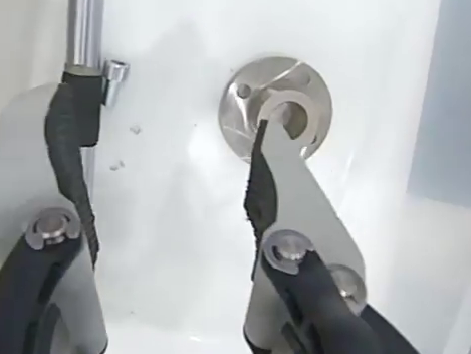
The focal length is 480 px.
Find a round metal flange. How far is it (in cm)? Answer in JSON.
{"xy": [287, 92], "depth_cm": 24.2}
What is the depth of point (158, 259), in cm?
25.7
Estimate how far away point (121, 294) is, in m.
0.26
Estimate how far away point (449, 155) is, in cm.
25.5
